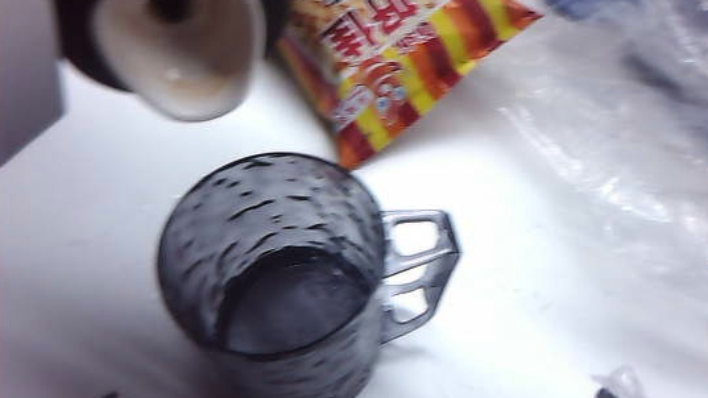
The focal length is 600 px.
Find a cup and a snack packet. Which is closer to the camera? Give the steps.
Cup: at (280, 253), depth: about 27.6 cm
Snack packet: at (390, 24), depth: about 32.4 cm
Comparison: 27.6 < 32.4
Answer: cup
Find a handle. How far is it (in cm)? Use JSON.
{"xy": [438, 260], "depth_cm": 23.6}
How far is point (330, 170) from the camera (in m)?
0.222
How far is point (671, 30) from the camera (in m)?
0.332
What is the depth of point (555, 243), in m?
0.316
